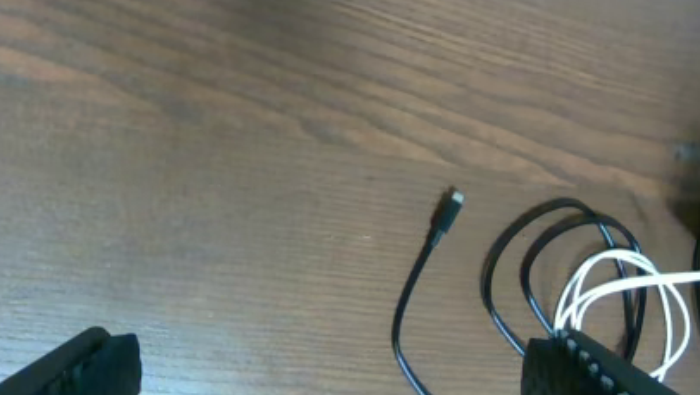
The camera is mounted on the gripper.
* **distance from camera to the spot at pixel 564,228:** 15.6 inches
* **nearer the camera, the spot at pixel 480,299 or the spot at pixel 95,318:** the spot at pixel 95,318
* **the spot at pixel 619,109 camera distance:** 16.8 inches
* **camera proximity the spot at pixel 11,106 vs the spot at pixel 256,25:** the spot at pixel 11,106
